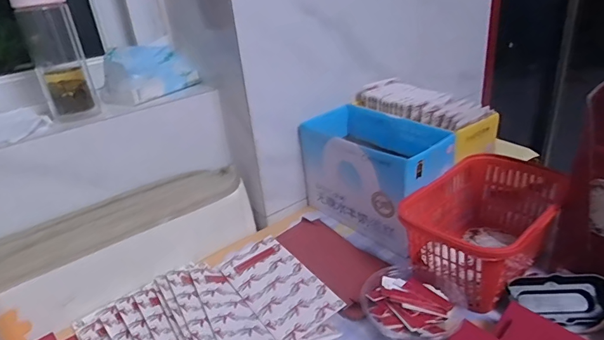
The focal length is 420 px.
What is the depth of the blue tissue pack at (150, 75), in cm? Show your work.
Opposite edges: (101, 90), (200, 79)
Physical span ≈ 15.8 cm
Span in the image = sqrt((200 - 101)^2 + (90 - 79)^2) = 100 px
Distance from the camera = focal length * physical span / span in the image = 420 * 15.8 / 100 = 66.4 cm
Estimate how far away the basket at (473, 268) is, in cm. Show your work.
Opposite edges: (567, 178), (467, 304)
Physical span ≈ 21.6 cm
Span in the image = sqrt((567 - 467)^2 + (304 - 178)^2) = 161 px
Distance from the camera = focal length * physical span / span in the image = 420 * 21.6 / 161 = 56.3 cm
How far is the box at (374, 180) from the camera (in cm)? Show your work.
Opposite edges: (299, 125), (421, 187)
Physical span ≈ 22.0 cm
Span in the image = sqrt((421 - 299)^2 + (187 - 125)^2) = 137 px
Distance from the camera = focal length * physical span / span in the image = 420 * 22.0 / 137 = 67.4 cm
